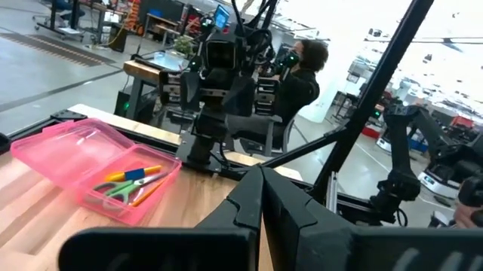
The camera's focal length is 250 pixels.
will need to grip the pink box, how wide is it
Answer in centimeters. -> approximately 26.5 centimeters
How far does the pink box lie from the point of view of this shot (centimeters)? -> approximately 51.3 centimeters
